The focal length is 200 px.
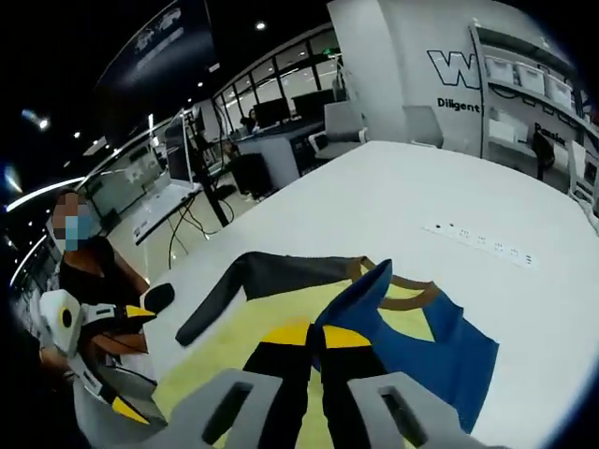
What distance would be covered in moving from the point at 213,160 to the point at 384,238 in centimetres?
486.3

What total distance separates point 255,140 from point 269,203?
199.1cm

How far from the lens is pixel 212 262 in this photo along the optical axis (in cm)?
42.2

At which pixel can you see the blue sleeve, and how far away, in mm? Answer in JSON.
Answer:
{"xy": [412, 346], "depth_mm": 193}

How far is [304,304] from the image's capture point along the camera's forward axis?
0.942 feet

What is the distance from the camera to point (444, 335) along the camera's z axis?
18.9 centimetres

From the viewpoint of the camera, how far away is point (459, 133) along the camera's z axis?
5.198 ft

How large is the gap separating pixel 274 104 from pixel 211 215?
180.9 cm

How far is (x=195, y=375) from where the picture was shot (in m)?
0.207

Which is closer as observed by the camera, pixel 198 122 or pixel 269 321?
pixel 269 321

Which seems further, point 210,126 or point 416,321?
point 210,126

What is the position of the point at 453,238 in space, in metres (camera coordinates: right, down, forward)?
(0.280, 0.008, 0.314)

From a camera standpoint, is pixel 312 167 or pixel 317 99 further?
pixel 317 99

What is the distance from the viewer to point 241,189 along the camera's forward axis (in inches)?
99.37

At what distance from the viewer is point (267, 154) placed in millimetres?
2185

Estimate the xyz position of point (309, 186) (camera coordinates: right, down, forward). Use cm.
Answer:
(-0.4, -15.1, 61.3)

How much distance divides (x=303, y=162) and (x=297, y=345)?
2.143m

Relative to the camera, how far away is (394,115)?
5.970ft
